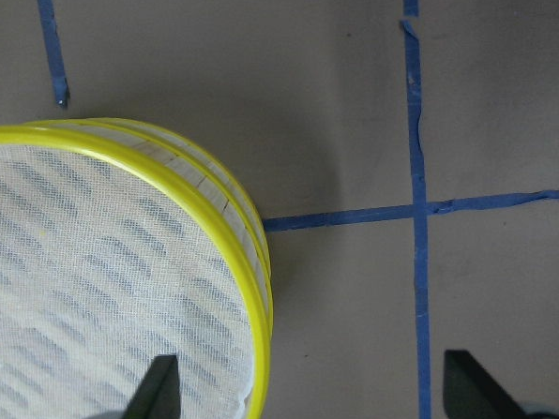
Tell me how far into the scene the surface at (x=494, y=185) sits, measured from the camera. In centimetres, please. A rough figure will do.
32 centimetres.
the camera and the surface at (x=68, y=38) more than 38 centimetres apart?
Nope.
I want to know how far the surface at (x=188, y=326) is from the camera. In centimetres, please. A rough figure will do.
24 centimetres.
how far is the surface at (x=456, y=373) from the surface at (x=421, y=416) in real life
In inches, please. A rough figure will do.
10 inches.
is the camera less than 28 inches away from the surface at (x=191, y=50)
Yep.
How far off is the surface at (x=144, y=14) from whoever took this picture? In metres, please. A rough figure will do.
0.29 metres.
